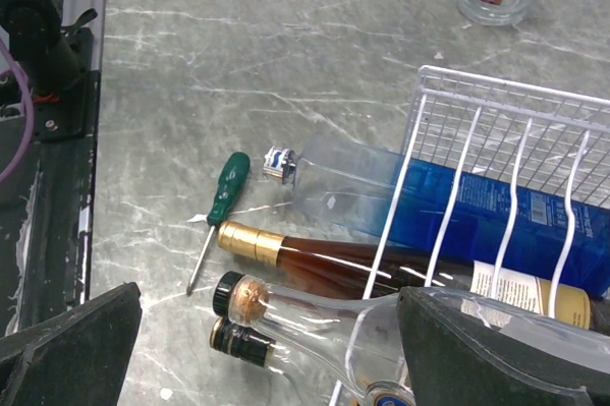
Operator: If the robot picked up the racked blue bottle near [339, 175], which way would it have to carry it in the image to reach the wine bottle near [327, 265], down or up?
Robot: Down
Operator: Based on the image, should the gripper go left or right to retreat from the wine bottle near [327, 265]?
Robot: Left
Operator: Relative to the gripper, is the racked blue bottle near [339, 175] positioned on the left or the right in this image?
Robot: Right
